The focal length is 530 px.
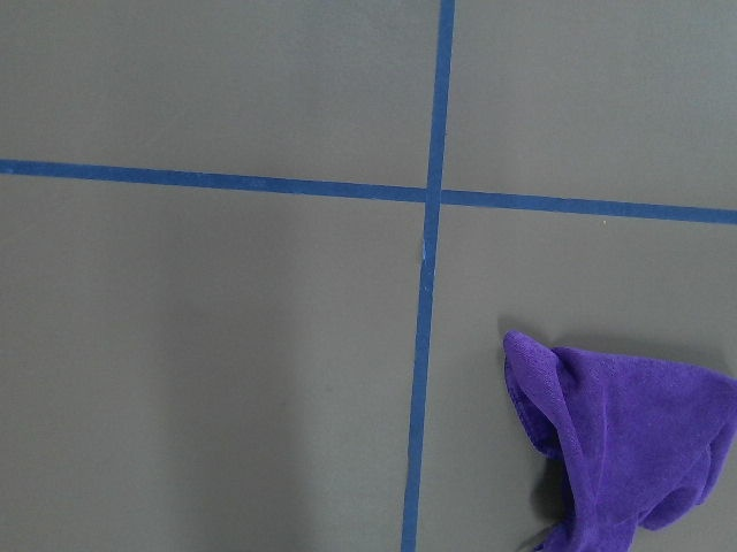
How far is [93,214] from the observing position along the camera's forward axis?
371 millimetres

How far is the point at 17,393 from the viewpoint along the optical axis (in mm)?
371

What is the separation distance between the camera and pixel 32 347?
1.217ft

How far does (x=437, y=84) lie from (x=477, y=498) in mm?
296

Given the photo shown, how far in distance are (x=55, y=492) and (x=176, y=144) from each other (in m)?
0.26

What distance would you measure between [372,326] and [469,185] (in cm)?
12.0

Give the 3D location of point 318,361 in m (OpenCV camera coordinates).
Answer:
(-0.036, 0.062, 0.376)

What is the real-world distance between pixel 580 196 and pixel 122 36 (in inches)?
13.38

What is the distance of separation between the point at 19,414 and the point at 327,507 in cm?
22.6

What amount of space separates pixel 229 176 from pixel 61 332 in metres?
0.16

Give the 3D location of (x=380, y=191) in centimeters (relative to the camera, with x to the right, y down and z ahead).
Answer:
(0.7, -5.8, 37.4)

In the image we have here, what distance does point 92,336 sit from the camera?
1.220 ft

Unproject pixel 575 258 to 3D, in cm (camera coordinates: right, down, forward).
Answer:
(14.6, -1.1, 37.9)

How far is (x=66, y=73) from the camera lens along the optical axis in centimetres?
36.9

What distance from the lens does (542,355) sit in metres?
0.35

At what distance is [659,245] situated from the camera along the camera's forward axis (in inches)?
14.97

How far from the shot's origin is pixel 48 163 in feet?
1.21

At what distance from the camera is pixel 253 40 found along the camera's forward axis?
0.37m
